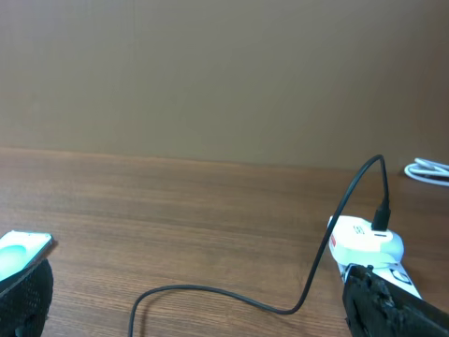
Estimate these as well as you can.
The side offset from the fingertips to the phone at pixel 20,248 works out to 225 millimetres left.
In the gripper's forward direction, the gap from the tips to the phone at pixel 20,248 measures 227 millimetres.
